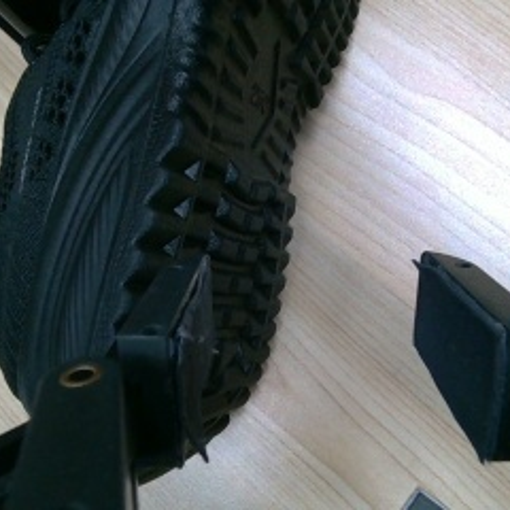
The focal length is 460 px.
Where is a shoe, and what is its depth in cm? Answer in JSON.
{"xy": [171, 88], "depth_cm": 10.7}
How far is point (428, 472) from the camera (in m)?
0.165
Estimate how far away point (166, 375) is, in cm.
6.8
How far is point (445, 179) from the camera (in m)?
0.181
